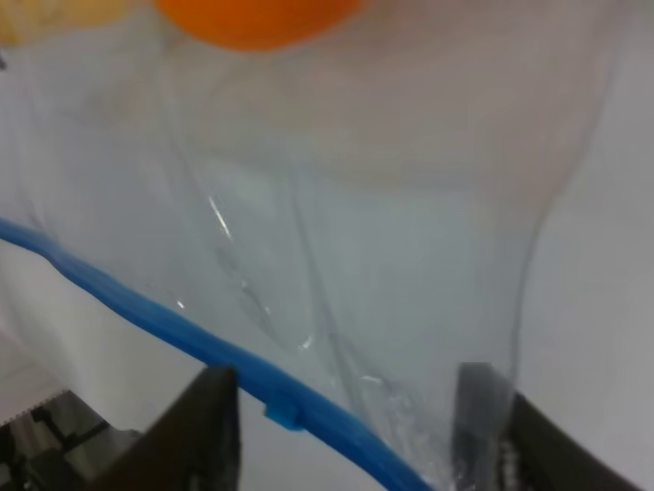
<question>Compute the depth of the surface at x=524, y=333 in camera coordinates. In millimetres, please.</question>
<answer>About 163 mm.</answer>
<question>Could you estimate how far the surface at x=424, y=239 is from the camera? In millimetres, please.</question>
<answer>Close to 175 mm.</answer>
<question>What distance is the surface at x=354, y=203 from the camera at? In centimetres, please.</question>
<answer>18.9 cm or so.</answer>
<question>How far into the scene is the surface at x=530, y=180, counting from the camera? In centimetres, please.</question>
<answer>14.5 cm from the camera.</answer>
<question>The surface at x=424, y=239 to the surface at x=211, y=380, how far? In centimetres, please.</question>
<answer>That's roughly 8.6 cm.</answer>
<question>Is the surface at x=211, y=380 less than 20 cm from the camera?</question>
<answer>yes</answer>
